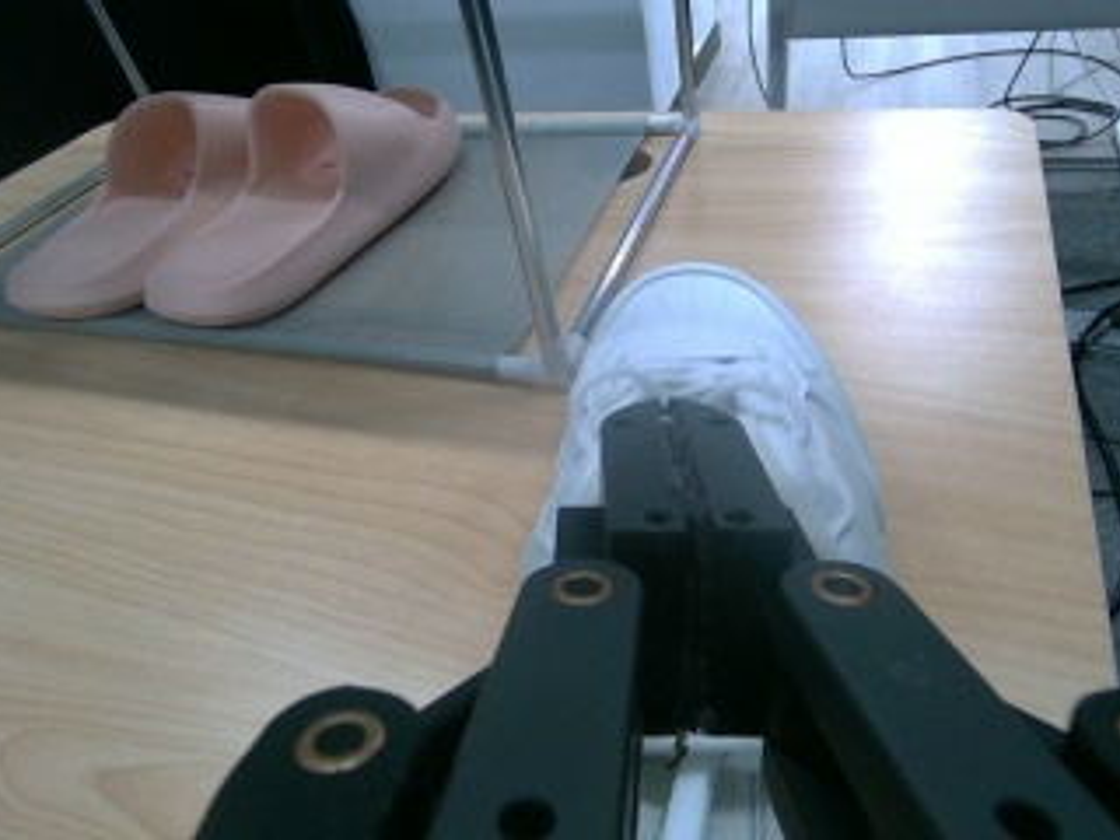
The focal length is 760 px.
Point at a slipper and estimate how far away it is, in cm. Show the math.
Pixel: (176, 145)
Endpoints: (65, 317), (220, 96)
Size in pixels = √((220 - 65)² + (317 - 96)²) = 270 px
Real size ≈ 16.8 cm
Distance from the camera = focal length × real size / size in pixels = 760 × 16.8 / 270 = 47.3 cm
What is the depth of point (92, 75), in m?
1.34
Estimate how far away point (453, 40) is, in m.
1.81
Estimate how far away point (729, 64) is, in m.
2.22
